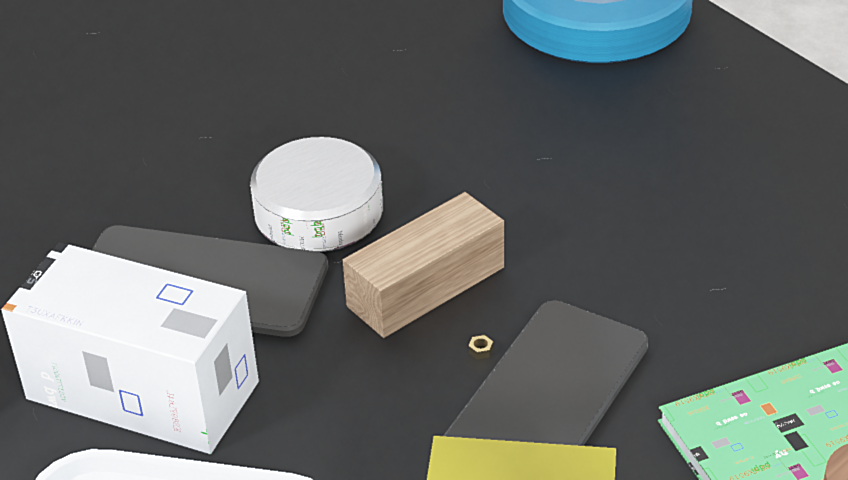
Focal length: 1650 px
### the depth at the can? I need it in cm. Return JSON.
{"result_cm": 105.8}

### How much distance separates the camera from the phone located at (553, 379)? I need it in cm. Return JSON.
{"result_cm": 96.5}

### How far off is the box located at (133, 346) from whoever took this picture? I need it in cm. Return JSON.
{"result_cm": 90.4}

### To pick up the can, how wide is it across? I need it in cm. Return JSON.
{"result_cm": 8.3}

